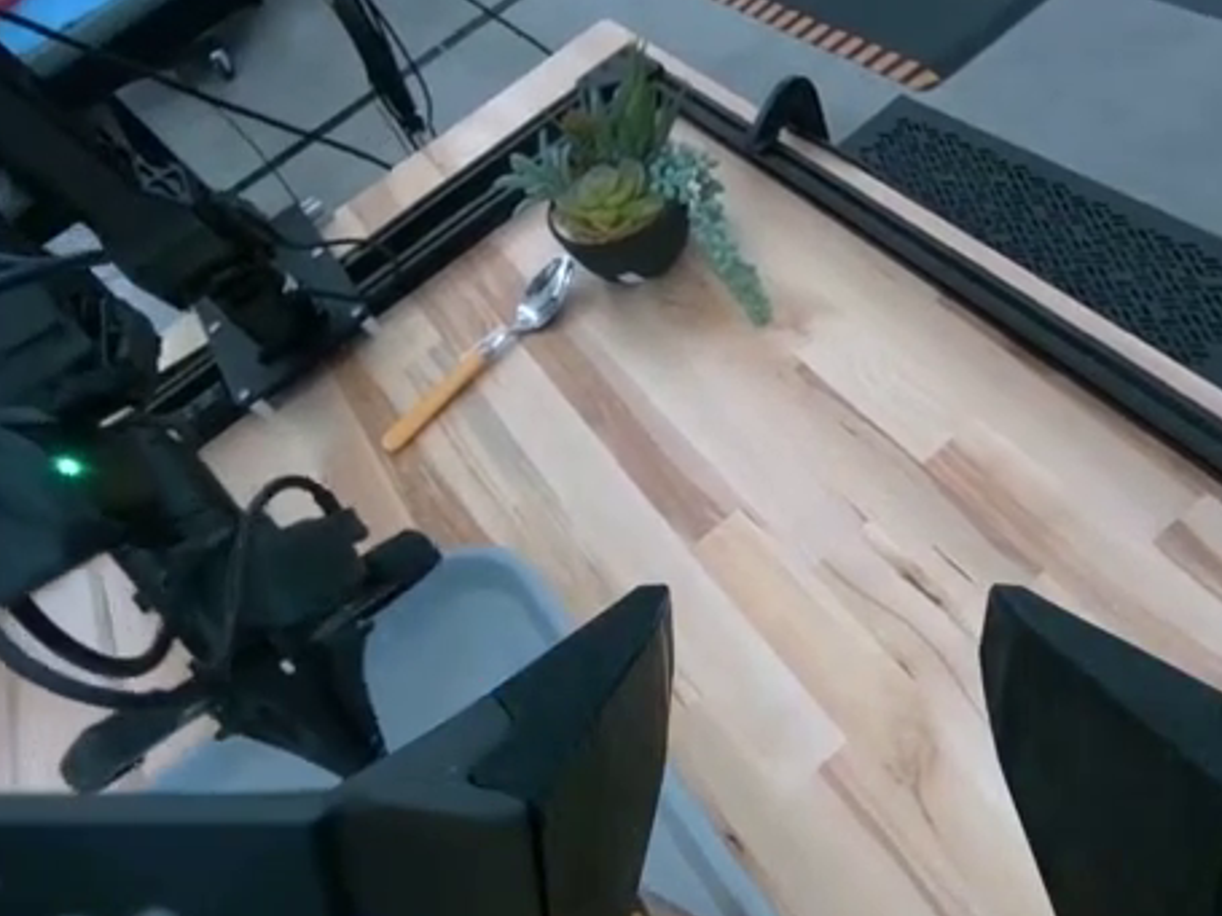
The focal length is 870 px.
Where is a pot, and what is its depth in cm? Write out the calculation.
Location: (632, 259)
Edges: (571, 252), (686, 239)
Size in the image = sqrt((686 - 571)**2 + (252 - 239)**2) = 116 px
Physical size ~ 8.2 cm
Depth = focal length * physical size / size in the image = 870 * 8.2 / 116 = 61.5 cm
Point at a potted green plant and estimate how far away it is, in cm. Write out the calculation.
Location: (624, 186)
Edges: (568, 114), (769, 315)
Size in the image = sqrt((769 - 568)**2 + (315 - 114)**2) = 284 px
Physical size ~ 20.2 cm
Depth = focal length * physical size / size in the image = 870 * 20.2 / 284 = 61.9 cm
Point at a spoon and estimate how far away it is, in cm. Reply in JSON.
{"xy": [549, 288], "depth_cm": 66.2}
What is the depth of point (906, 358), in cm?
54.4
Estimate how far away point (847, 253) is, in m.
0.607
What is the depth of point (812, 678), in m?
0.453
